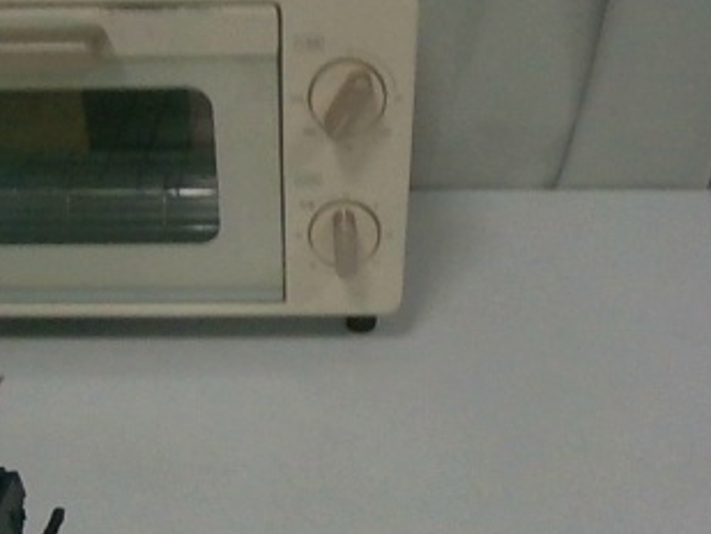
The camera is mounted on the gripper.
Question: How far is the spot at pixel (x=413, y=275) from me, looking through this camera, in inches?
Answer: 24.6 in

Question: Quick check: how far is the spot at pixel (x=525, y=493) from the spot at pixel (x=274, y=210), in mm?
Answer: 189 mm

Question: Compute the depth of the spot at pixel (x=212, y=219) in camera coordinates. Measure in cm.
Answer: 48.4 cm

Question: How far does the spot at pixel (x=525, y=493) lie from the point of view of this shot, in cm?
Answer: 45.5 cm

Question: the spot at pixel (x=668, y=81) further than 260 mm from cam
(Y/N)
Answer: Y

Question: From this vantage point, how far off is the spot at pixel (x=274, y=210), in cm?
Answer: 47.8 cm

